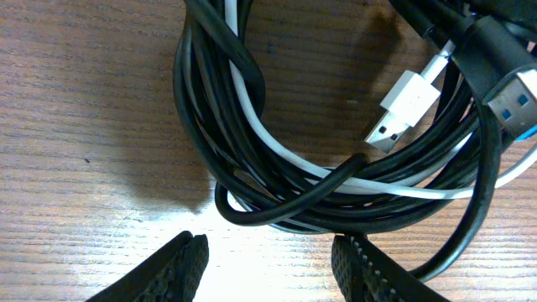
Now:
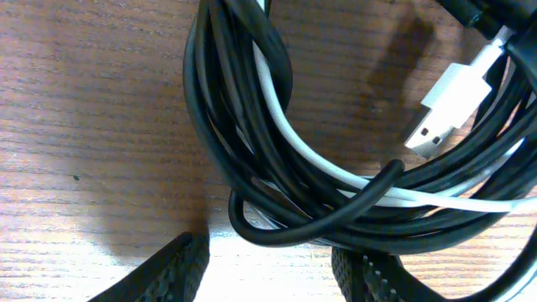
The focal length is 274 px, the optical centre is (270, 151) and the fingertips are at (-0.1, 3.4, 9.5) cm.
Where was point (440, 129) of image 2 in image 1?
[397, 127]
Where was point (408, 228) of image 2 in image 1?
[368, 212]
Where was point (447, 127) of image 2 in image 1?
[403, 125]
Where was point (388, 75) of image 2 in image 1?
[361, 69]
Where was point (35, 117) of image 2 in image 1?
[51, 109]
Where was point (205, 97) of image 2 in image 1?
[191, 99]
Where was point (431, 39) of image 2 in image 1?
[401, 37]
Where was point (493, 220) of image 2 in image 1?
[439, 205]
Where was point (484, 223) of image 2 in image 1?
[431, 208]
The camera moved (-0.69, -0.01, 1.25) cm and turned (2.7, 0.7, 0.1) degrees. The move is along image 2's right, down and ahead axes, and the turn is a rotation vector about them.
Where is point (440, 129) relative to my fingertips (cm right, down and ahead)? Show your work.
Same point in image 1: (397, 127)
Lens distortion: small
Corrected for the turn = (397, 127) rotated by (-2.7, -0.7, -0.1) degrees = (393, 140)
Disparity in x = 393 - 440 = -47 px
Pixels from centre = 393 - 270 = 123 px
Depth = (focal length · move right - pixels from centre · move ahead) / disparity = (274 · (-0.69) - 123 · 1.25) / (-47) = (-189.06 - 153.75) / (-47) = -342.81 / (-47) = 7.3 cm
Right of the camera = (x - centre x) · depth / focal length = (440 - 270) · 7.3 / 274 = 4.5 cm
Down from the camera = (y - centre y) · depth / focal length = (129 - 151) · 7.3 / 274 = -0.6 cm
Offset = (right, down, depth) - fingertips = (4.5, -0.6, 7.3) - (-0.1, 3.4, 9.5) = (4.6, -4.0, -2.2) cm
Between the fingers? no
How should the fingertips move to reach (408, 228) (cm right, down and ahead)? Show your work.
Same point in image 1: (368, 212)
Lens distortion: small
Corrected for the turn = (368, 212) rotated by (-2.7, -0.7, -0.1) degrees = (365, 225)
Disparity in x = 365 - 408 = -43 px
Pixels from centre = 365 - 270 = 95 px
Depth = (focal length · move right - pixels from centre · move ahead) / disparity = (274 · (-0.69) - 95 · 1.25) / (-43) = (-189.06 - 118.75) / (-43) = -307.81 / (-43) = 7.2 cm
Right of the camera = (x - centre x) · depth / focal length = (408 - 270) · 7.2 / 274 = 3.6 cm
Down from the camera = (y - centre y) · depth / focal length = (228 - 151) · 7.2 / 274 = 2.0 cm
Offset = (right, down, depth) - fingertips = (3.6, 2.0, 7.2) - (-0.1, 3.4, 9.5) = (3.7, -1.4, -2.3) cm
Between the fingers? no
